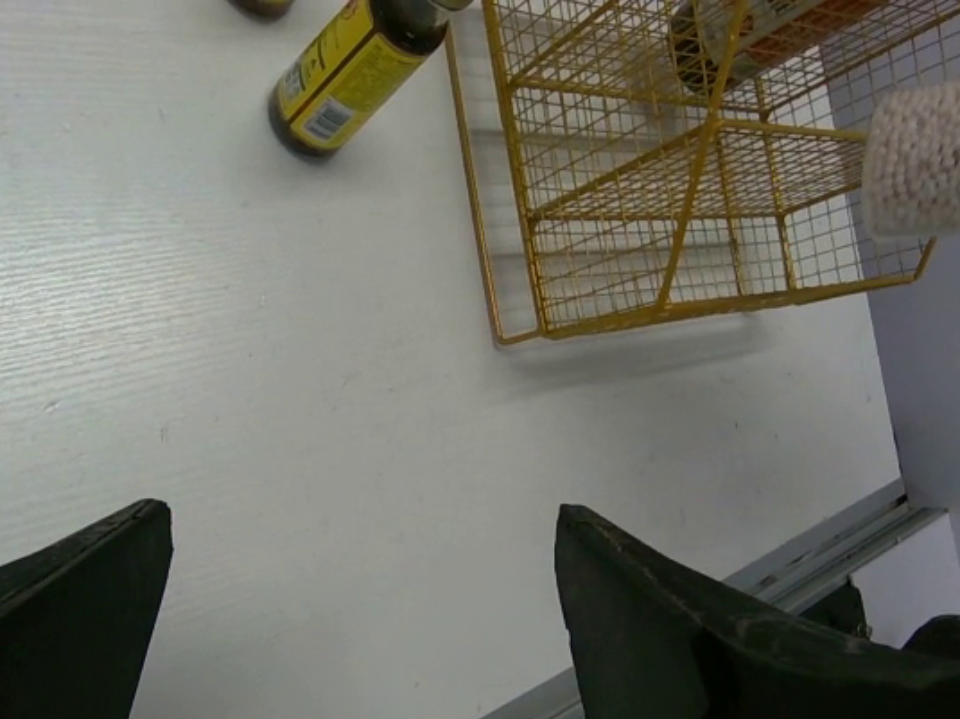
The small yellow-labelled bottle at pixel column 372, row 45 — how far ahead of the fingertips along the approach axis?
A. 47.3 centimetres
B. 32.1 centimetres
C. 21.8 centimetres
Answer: C. 21.8 centimetres
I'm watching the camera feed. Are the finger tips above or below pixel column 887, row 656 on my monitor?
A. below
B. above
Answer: B. above
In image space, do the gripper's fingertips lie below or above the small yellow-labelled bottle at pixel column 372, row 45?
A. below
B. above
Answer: A. below
